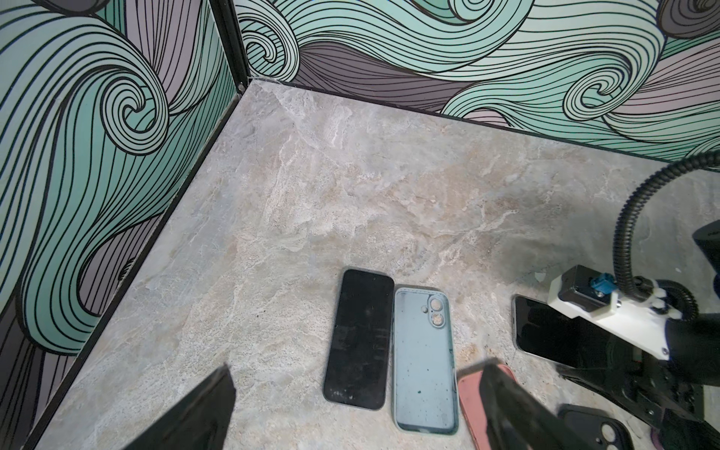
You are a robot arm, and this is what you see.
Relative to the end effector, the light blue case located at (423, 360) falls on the right.
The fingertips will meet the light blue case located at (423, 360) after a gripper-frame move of 9 centimetres right, 18 centimetres down and 15 centimetres forward.
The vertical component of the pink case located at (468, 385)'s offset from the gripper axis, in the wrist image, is 20 centimetres down.
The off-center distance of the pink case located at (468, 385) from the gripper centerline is 14 centimetres right.
